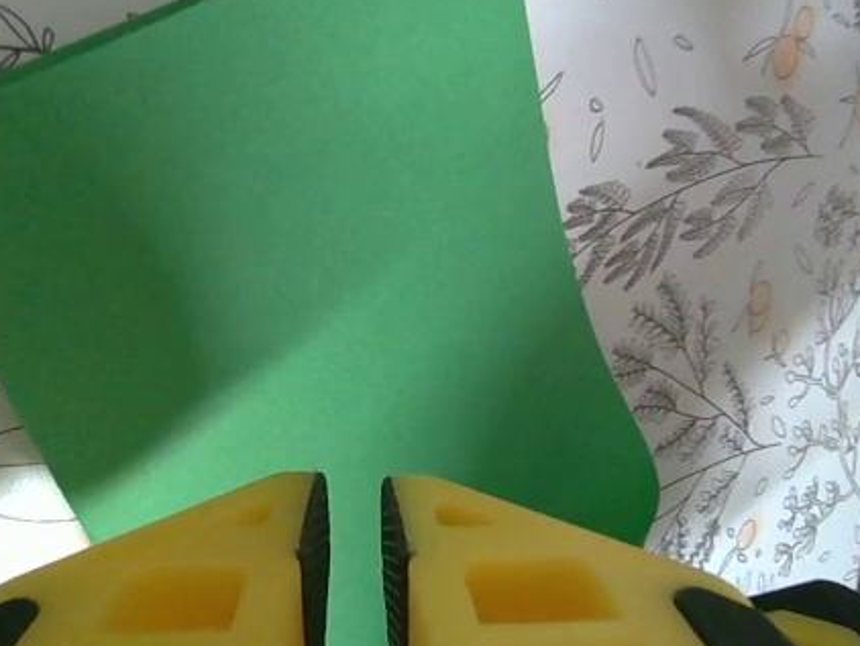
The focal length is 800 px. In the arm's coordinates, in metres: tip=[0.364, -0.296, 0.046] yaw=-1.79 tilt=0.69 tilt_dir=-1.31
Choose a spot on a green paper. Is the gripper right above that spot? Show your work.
Green paper: pixel (245, 239)
Spot straight below the gripper: (245, 433)
Error right in the picture ≈ 0.000 m
Error up in the picture ≈ 0.029 m
Picture right, in the arm's axes = (cos(yaw), sin(yaw)) = (cos(-1.79), sin(-1.79)) = (-0.217, -0.976)
Picture up, in the arm's axes = (-sin(yaw), cos(yaw)) = (0.976, -0.217)
Move = error right · picture right + error up · picture up = 0.000 · (-0.217, -0.976) + 0.029 · (0.976, -0.217) = (0.028, -0.006) m
Goal = tip + move = (0.364, -0.296) + (0.028, -0.006) = (0.392, -0.302) m
Length of the move = √(0.028² + (-0.006)²) = 0.029 m
Lined up (within 0.02 m)? 0.029 ≥ 0.02, so no
